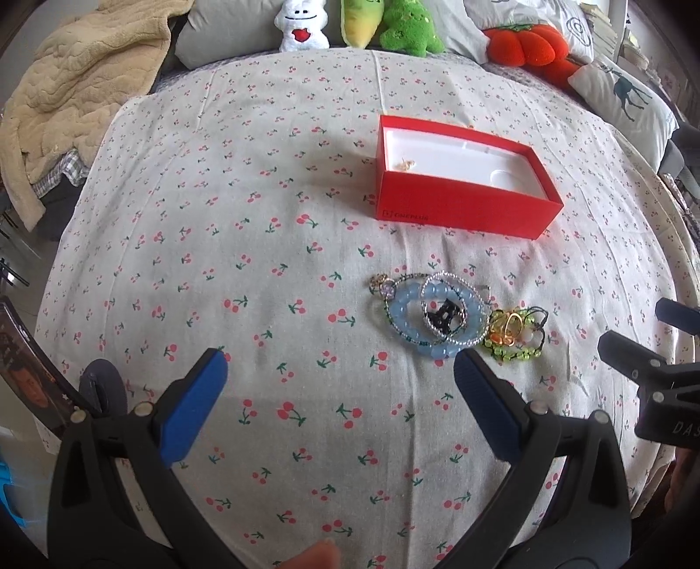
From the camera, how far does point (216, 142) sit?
30.2cm

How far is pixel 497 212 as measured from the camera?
0.665 ft

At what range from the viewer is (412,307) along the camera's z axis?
19.0 cm

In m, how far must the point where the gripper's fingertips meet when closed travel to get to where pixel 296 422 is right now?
0.064

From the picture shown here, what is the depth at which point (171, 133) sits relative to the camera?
353 millimetres

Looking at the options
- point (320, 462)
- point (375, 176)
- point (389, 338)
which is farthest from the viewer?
point (375, 176)

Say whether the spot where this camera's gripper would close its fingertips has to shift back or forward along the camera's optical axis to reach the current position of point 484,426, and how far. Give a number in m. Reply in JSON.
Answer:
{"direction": "back", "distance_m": 0.057}

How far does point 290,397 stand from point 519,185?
10.84 inches

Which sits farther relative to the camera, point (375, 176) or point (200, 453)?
point (375, 176)

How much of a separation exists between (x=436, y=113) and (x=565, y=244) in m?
0.251

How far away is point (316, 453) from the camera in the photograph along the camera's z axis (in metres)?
0.138

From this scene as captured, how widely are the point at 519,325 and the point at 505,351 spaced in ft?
0.090

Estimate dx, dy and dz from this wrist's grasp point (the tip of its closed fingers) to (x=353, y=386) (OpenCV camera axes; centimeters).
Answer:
(1.0, 3.6, 3.1)

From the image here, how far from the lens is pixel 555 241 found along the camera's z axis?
0.219 meters

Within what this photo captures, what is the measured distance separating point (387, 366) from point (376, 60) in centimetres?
47.7

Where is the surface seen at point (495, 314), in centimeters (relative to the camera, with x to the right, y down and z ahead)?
(12.4, 3.1, 18.5)

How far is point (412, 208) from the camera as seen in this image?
21.6 cm

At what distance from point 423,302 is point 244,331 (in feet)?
0.426

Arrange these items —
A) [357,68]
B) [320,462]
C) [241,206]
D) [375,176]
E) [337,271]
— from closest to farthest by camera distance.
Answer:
[320,462] → [337,271] → [241,206] → [375,176] → [357,68]

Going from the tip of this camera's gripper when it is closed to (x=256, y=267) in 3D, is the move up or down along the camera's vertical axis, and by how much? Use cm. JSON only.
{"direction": "up", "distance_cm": 4.1}

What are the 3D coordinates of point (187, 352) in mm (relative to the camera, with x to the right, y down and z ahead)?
(-112, 57, 173)

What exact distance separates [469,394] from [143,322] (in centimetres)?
24.1

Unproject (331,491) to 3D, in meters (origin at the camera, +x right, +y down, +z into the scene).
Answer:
(-0.004, 0.131, 0.125)

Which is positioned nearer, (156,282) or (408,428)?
(408,428)

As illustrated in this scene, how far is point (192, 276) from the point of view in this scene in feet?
0.666

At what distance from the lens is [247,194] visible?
0.805ft

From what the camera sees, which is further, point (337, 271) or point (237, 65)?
point (237, 65)
